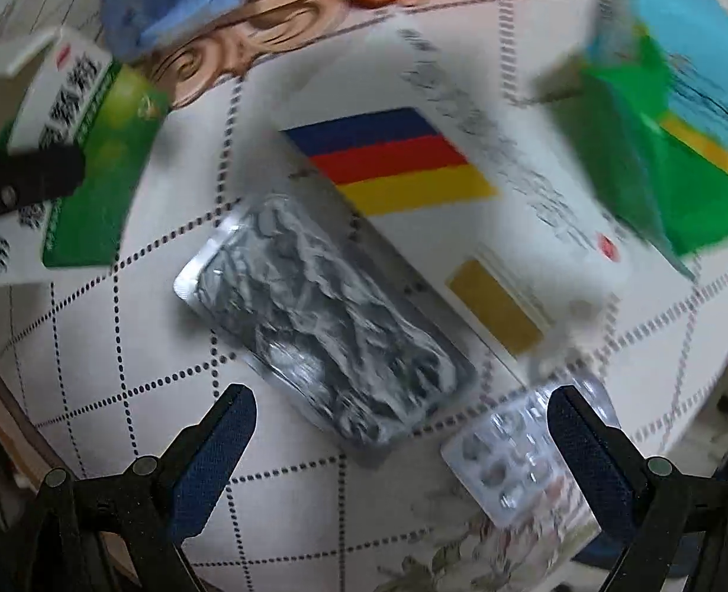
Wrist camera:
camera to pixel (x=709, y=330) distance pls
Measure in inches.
approximately 5.3 in
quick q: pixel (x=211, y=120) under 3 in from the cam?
no
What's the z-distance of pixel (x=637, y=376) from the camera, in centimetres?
approximately 14.3 cm
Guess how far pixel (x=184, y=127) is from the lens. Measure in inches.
approximately 6.0 in
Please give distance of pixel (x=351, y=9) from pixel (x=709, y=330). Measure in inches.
approximately 10.2 in
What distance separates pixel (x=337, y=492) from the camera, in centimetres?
approximately 16.2 cm
